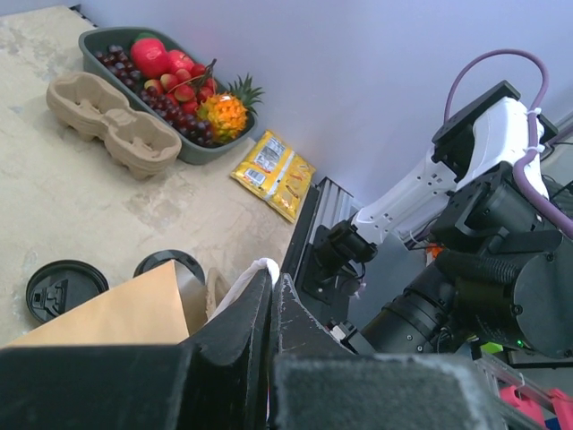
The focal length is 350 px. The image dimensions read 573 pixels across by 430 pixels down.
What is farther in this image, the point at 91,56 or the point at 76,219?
the point at 91,56

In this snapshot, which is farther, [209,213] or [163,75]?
[163,75]

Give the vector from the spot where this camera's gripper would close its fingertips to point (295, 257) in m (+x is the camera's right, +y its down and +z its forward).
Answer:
(0.014, 0.058, 0.579)

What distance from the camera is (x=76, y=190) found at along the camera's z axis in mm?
538

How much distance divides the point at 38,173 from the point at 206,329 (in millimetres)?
572

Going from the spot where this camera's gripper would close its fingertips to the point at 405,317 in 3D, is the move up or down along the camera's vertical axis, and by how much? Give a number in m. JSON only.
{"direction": "down", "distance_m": 0.046}

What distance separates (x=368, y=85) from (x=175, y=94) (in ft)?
1.40

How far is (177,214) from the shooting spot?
2.038ft

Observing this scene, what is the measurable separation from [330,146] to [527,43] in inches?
18.04

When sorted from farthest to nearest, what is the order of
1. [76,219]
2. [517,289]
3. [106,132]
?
[106,132] > [76,219] > [517,289]

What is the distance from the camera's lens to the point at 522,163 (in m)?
0.29

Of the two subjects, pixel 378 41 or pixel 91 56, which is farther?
pixel 378 41

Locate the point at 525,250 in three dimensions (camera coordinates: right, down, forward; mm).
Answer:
(139, 19, 205)

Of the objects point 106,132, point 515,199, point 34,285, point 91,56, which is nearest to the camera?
point 515,199

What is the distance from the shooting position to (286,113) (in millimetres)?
884

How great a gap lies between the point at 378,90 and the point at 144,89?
0.51 m

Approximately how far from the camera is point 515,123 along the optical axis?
1.202 feet

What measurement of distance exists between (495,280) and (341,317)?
52.0 cm

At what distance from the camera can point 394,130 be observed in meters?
0.85

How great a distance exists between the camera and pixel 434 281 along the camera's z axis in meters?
0.26

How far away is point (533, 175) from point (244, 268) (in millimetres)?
466

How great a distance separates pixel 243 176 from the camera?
0.75 meters

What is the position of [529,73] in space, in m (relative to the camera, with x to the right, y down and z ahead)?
(0.486, -0.296, 0.706)

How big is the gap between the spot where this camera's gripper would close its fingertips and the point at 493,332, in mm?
142

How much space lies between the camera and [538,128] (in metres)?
0.40

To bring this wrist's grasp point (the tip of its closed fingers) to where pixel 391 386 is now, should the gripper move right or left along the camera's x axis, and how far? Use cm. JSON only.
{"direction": "right", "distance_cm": 1.7}

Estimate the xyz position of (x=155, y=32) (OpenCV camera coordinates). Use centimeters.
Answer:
(-31.8, -43.0, 80.4)
